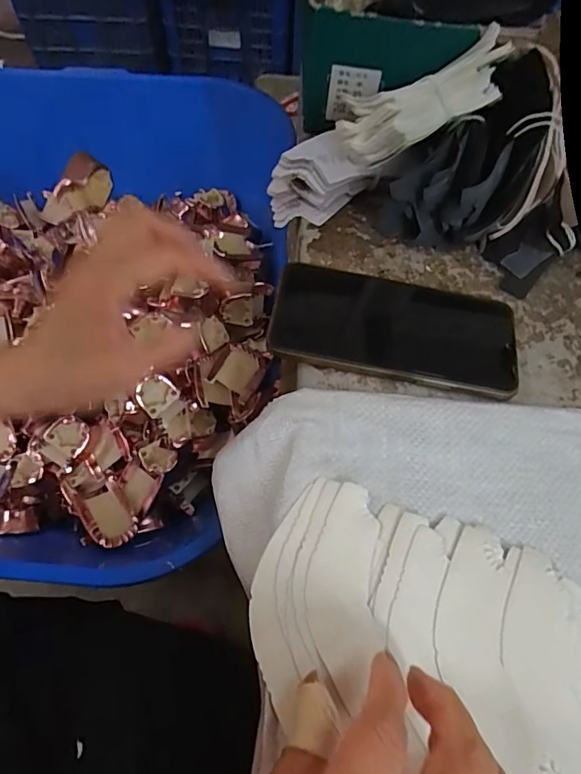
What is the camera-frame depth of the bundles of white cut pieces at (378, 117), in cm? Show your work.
Opposite edges: (272, 212), (510, 42)
Physical size across the view ≈ 22.1 cm
Size in pixels = √((510 − 272)² + (212 − 42)²) = 292 px
Focal length ≈ 480 px
Distance from the camera = focal length × physical size ÷ size in pixels = 480 × 22.1 ÷ 292 = 36.3 cm
